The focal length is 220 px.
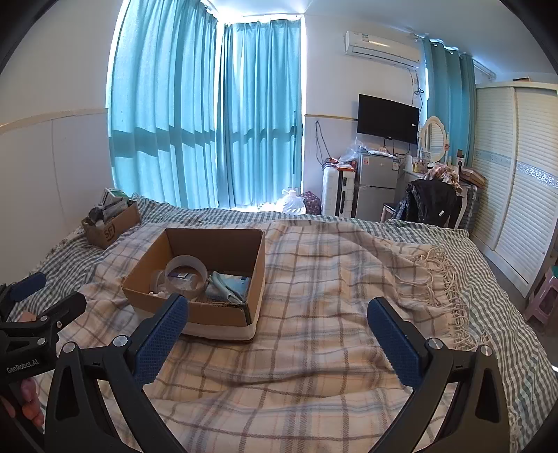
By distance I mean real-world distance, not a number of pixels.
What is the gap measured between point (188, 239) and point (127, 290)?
18.6 cm

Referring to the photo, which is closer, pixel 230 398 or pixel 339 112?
pixel 230 398

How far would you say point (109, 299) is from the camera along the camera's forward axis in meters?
0.346

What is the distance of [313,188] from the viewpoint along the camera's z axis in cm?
235.3

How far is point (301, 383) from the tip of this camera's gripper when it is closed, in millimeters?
195

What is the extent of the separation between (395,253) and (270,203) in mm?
2178

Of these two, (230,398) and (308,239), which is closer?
(230,398)

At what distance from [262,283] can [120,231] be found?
60.8cm

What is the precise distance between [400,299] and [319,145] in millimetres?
2101

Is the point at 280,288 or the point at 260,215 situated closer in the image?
the point at 280,288

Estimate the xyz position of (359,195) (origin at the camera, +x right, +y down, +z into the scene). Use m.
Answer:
(0.765, -0.363, 1.924)

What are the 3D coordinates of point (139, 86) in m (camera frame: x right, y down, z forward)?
(-0.830, -0.876, 0.851)

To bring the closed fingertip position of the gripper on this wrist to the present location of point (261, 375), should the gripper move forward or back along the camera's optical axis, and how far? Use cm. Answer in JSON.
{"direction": "forward", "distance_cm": 12.4}

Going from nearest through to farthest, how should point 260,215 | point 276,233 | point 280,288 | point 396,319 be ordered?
point 396,319 → point 280,288 → point 276,233 → point 260,215

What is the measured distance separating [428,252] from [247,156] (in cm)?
225.8

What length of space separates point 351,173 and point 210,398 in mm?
1939

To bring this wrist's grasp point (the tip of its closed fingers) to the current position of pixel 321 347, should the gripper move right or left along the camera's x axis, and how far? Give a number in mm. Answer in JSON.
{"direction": "right", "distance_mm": 63}

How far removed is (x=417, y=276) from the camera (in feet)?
1.304

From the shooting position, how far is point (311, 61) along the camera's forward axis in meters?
1.723

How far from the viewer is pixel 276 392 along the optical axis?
227mm

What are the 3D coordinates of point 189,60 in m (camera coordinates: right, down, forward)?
(-0.745, -1.447, 1.234)

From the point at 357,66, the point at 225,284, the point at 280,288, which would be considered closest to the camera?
the point at 225,284

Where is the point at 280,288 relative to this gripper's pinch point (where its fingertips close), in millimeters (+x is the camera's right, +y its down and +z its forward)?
(1, 76, 305)

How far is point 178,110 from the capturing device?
4.369 feet

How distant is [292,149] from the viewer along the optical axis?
2.303 meters

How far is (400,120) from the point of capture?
181.8 centimetres

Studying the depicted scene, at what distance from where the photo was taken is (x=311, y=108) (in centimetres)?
198.3
